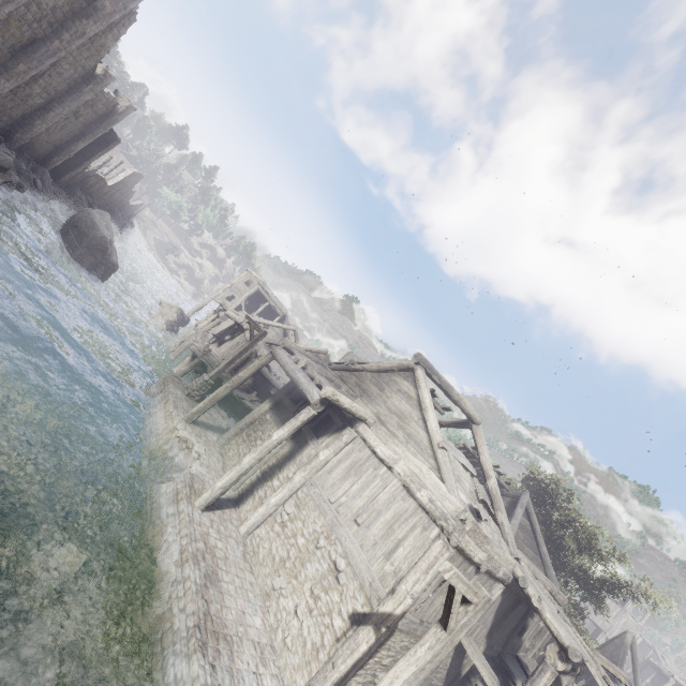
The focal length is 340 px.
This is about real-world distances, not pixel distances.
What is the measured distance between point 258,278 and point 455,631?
39.8m

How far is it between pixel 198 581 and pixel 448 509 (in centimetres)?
637

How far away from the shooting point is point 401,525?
9.27m

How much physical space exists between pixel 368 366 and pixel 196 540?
26.8 feet

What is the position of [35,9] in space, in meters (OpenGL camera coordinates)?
(-15.84, 17.22, -17.69)

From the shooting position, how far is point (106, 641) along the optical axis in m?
6.59

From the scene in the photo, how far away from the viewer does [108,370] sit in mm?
15523

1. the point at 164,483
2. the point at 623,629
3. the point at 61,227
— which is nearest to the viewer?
the point at 164,483

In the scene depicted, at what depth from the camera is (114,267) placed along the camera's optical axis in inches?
1025

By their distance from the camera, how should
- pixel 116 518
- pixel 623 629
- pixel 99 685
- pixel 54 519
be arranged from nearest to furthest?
pixel 99 685 → pixel 54 519 → pixel 116 518 → pixel 623 629

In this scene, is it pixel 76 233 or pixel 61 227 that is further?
pixel 61 227

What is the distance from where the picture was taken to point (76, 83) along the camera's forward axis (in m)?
23.7

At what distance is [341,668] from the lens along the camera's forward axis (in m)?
7.77

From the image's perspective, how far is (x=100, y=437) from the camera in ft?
37.0

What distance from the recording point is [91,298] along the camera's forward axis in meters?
21.0

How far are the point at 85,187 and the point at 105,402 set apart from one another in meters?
37.1

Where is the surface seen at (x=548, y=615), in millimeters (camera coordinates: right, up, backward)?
(6213, -8258, -10383)

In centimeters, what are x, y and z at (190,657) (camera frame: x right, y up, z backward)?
(-298, -613, -668)

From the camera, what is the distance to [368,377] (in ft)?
45.4

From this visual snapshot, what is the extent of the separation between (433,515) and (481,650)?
312 inches

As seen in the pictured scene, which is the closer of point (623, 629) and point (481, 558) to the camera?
point (481, 558)

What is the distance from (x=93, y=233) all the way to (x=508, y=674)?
1339 inches
